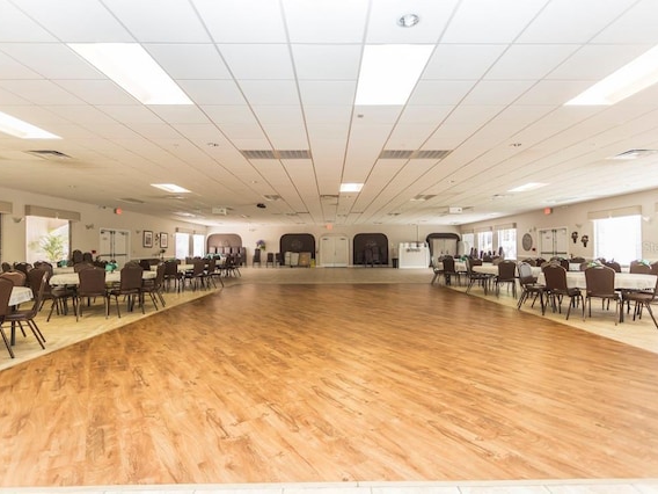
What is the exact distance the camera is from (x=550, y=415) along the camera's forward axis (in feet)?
8.66

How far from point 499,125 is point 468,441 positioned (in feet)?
13.0

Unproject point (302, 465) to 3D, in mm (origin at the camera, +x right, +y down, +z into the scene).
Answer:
(-151, 1284, 2088)

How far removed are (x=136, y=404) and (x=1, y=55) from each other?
3086 millimetres

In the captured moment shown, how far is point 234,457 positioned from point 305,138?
4.21 metres

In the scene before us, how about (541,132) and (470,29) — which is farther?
(541,132)

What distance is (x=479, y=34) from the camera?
8.79 feet

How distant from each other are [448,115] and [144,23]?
10.8ft

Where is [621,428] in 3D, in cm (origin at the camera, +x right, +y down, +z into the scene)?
(204, 126, 243)

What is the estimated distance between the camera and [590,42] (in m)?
2.77

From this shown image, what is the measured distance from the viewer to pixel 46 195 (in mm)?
10594

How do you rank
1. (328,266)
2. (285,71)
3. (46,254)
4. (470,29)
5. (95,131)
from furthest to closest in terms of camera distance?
1. (328,266)
2. (46,254)
3. (95,131)
4. (285,71)
5. (470,29)

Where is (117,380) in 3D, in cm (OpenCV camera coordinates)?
(-204, 130, 347)

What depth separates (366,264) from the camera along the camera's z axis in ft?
78.6

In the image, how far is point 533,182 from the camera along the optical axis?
8.72 meters

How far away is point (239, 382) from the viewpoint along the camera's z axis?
11.3 feet

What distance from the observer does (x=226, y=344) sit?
15.7 feet

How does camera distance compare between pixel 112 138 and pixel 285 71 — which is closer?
pixel 285 71

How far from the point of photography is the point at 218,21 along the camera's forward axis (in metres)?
2.57

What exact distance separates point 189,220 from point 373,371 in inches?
723

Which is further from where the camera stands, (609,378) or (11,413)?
(609,378)

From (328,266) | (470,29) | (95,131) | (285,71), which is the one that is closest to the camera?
(470,29)

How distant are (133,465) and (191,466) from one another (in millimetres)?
345
